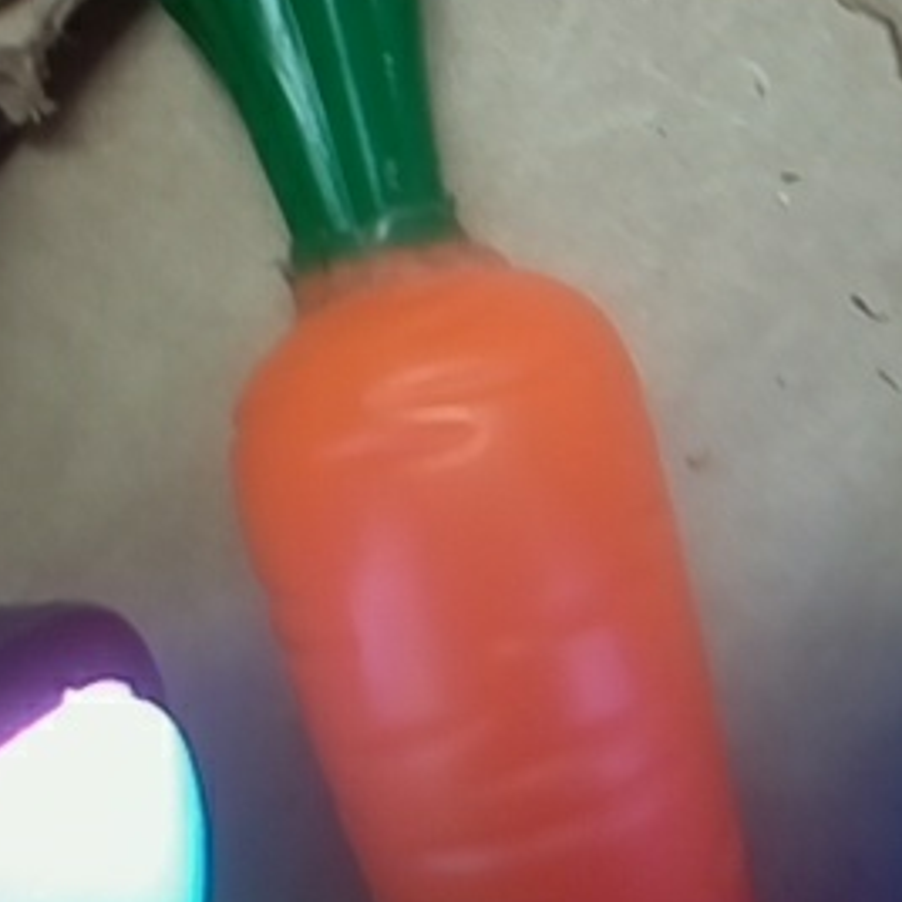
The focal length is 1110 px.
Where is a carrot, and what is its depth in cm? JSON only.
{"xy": [452, 506], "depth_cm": 6.8}
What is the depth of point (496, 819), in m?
0.065
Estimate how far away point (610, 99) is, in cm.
9.1
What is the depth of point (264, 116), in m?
0.077
